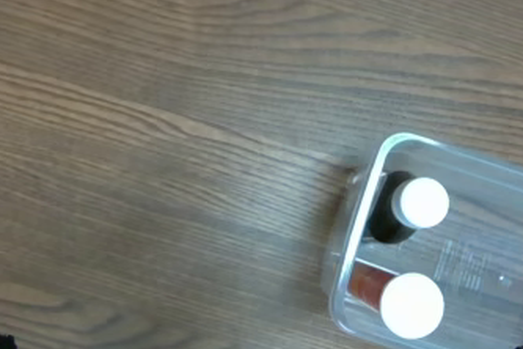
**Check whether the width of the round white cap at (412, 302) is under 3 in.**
yep

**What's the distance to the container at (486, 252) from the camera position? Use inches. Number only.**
16.6

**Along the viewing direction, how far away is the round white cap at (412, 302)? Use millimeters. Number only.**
272

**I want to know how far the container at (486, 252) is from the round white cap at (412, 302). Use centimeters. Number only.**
18.5

